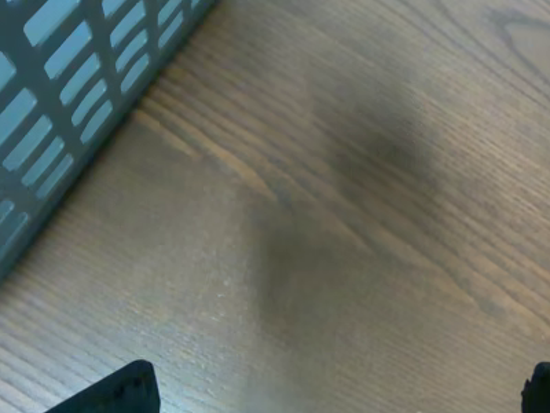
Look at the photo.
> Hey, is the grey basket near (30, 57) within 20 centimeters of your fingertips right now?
Yes
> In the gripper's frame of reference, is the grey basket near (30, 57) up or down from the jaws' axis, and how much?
Up: 5.8 centimeters
